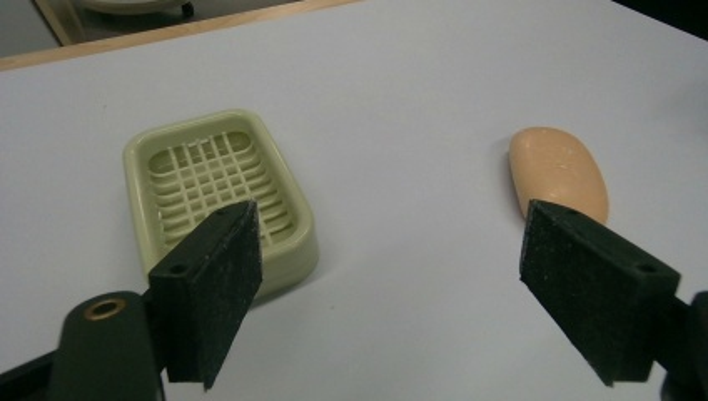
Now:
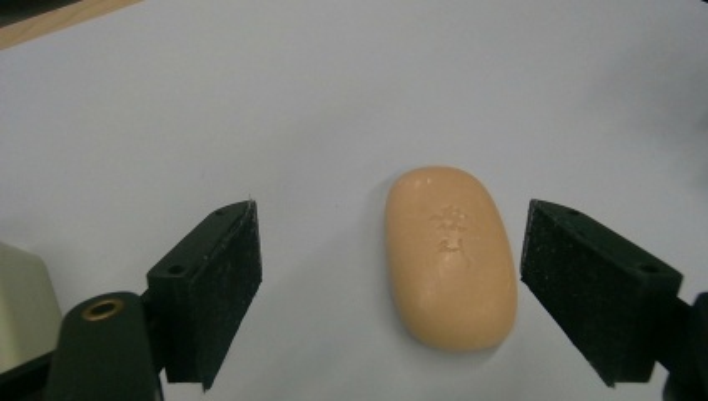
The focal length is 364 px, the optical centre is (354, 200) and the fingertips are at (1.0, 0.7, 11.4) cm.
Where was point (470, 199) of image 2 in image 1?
[572, 147]
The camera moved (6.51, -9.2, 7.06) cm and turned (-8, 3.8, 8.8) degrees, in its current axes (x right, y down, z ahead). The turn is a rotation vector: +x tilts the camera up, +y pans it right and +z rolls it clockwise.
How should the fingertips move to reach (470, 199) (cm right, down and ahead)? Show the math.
In image 1: (572, 147)
Lens distortion: small
Without the rotation = (572, 147) rotated by (8, -3.8, -8.8) degrees = (533, 65)
Disparity in y = 65 - 199 = -134 px
Pixels from centre = 65 - 200 = -135 px
Depth = (focal length * move down - pixels from centre * move ahead) / disparity = (364 * (-9.2) - (-135) * 7.06) / (-134) = (-3348.8 - (-953.1)) / (-134) = -2395.7 / (-134) = 17.9 cm
Right of the camera = (x - centre x) * depth / focal length = (470 - 354) * 17.9 / 364 = 5.7 cm
Down from the camera = (y - centre y) * depth / focal length = (199 - 200) * 17.9 / 364 = 0.0 cm
From the fingertips = (right, down, depth) - fingertips = (5.7, 0.0, 17.9) - (1.0, 0.7, 11.4) = (4.7, -0.7, 6.5) cm
Between the fingers? no
